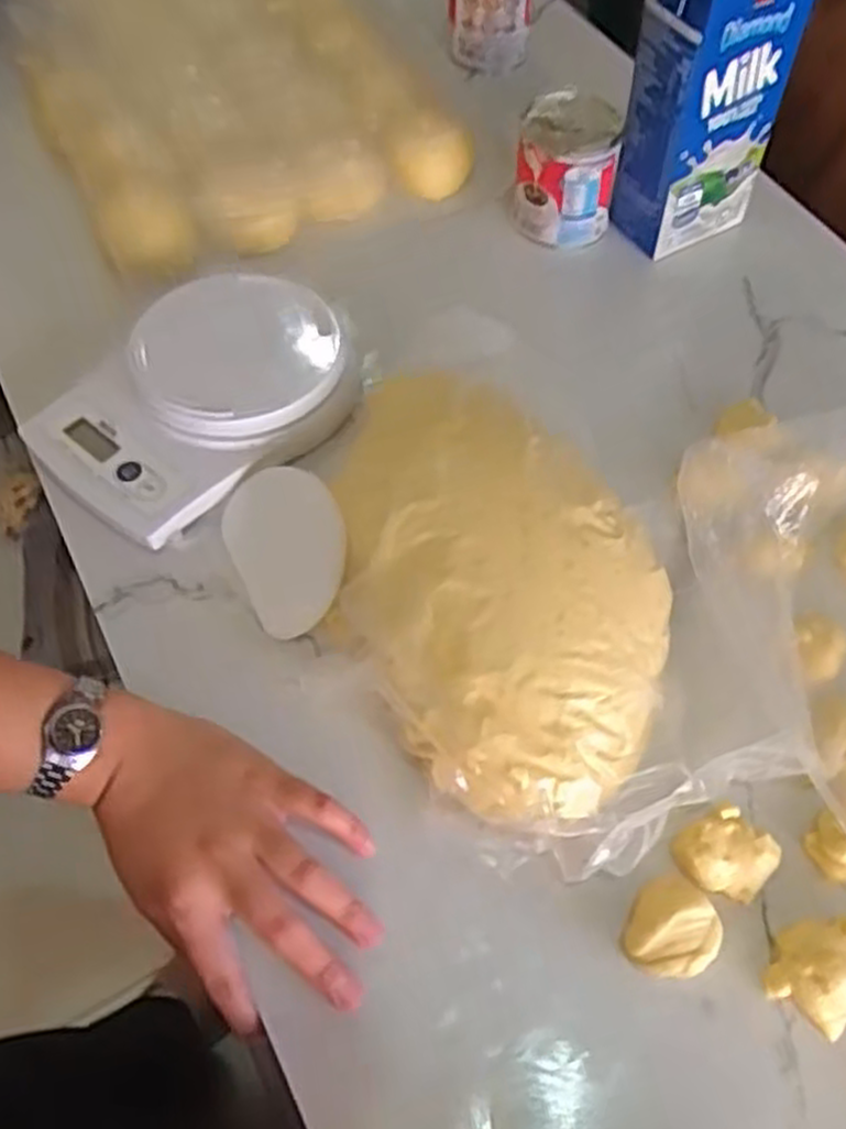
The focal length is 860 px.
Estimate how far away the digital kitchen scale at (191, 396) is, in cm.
53.5
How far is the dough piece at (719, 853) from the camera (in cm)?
41.9
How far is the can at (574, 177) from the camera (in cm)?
63.7
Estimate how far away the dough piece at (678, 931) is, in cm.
39.8
